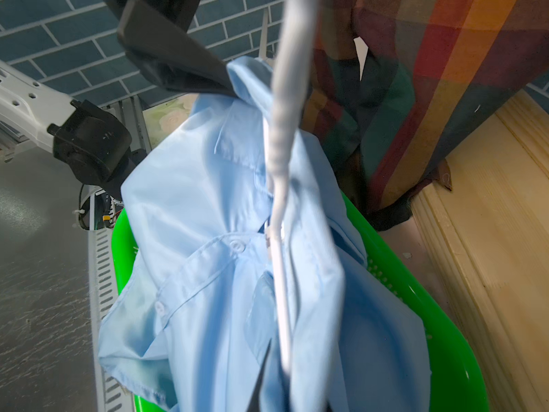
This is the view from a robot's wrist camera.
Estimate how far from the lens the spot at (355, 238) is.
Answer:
approx. 22.5 cm
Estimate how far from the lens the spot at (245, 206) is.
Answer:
approx. 17.2 cm
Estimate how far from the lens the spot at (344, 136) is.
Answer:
approx. 33.8 cm
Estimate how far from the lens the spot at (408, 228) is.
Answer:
approx. 34.3 cm
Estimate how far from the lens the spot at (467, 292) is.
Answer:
approx. 25.9 cm
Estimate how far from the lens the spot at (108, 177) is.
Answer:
approx. 34.8 cm
